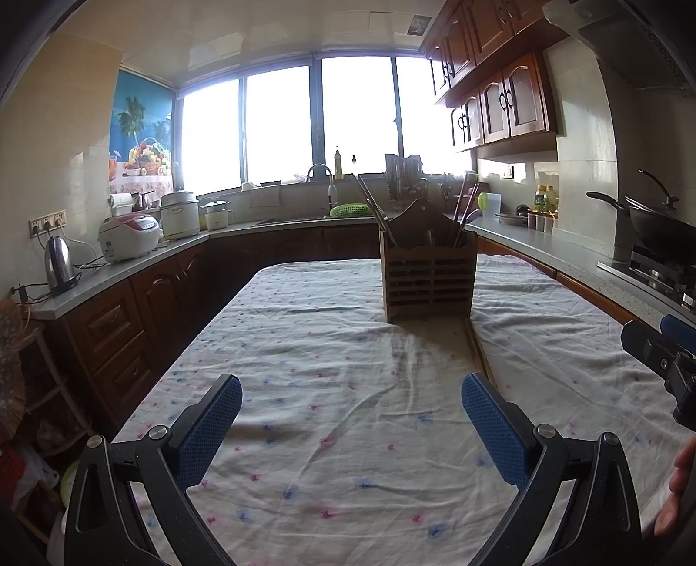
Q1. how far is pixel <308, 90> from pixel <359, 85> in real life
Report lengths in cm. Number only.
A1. 42

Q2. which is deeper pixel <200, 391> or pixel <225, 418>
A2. pixel <200, 391>

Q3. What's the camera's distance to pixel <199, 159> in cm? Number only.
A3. 188

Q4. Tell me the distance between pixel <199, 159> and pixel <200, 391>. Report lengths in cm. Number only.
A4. 242

